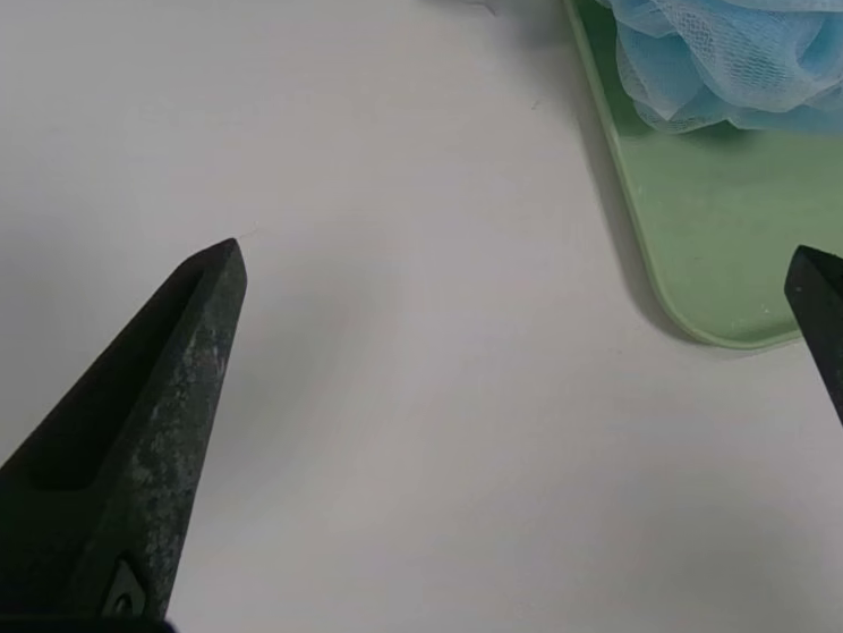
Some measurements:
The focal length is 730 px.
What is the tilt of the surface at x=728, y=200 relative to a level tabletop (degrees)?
1°
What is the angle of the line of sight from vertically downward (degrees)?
8°
